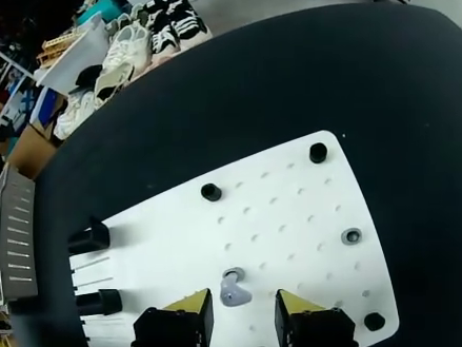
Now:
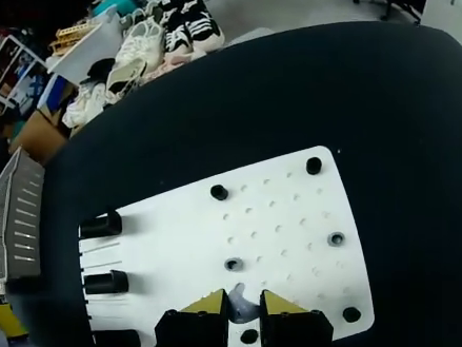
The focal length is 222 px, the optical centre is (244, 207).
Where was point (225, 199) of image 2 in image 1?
[219, 200]
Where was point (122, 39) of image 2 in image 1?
[108, 45]
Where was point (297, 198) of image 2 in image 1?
[302, 192]
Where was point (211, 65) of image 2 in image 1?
[199, 56]
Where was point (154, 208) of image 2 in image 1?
[142, 215]
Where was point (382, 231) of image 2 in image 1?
[401, 223]
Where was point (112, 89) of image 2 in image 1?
[100, 95]
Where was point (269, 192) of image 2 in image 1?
[270, 187]
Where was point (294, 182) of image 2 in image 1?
[297, 174]
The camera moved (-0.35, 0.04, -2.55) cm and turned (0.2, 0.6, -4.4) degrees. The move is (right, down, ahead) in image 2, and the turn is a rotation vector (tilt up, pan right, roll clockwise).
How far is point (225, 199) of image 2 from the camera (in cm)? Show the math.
Same point in image 1: (219, 200)
Lens distortion: small
Without the rotation = (219, 200) rotated by (-0.2, -0.6, 4.4) degrees = (217, 199)
Shift in x = 217 - 225 = -8 px, too small to triangulate
Estimated depth ≈ 18.8 cm
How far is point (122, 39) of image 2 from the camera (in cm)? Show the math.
Same point in image 1: (108, 45)
Lens distortion: too large to triangulate
Estimated depth ≈ 70.8 cm
